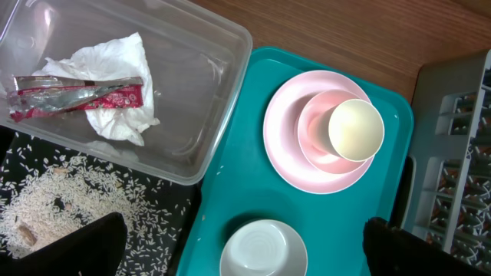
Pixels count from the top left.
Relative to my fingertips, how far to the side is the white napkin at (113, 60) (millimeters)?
Just about 172mm to the left.
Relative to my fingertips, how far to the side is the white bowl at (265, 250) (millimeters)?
Just about 28mm to the right.
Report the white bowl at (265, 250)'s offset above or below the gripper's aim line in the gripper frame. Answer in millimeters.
Move 243mm down.
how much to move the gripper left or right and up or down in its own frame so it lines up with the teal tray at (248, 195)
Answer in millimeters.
Move the gripper 2mm to the right and 169mm down.
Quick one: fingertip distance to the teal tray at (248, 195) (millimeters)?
Around 284mm to the teal tray at (248, 195).
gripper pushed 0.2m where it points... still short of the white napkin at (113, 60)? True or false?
true
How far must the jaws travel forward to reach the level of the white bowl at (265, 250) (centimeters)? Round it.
About 19cm along the axis.
